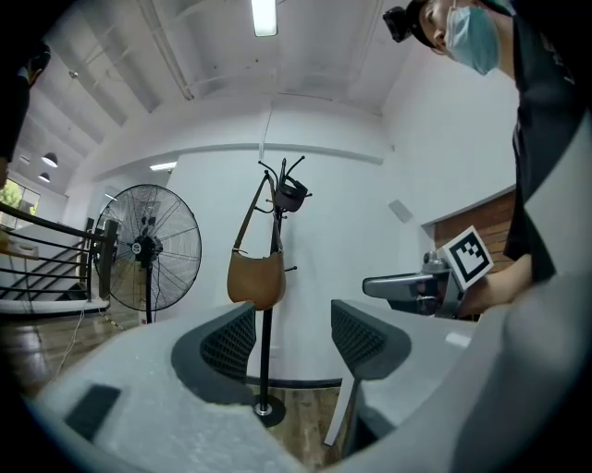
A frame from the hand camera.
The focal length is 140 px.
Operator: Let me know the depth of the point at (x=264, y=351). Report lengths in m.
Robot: Roughly 0.63 m.
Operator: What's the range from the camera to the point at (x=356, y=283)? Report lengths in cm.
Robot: The depth is 103 cm.
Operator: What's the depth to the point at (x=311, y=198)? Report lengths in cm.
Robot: Estimated at 117 cm.
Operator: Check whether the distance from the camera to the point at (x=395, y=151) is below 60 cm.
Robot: No
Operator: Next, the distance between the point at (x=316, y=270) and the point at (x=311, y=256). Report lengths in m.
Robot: About 0.11 m, straight-line.
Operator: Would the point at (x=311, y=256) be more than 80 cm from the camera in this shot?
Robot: Yes
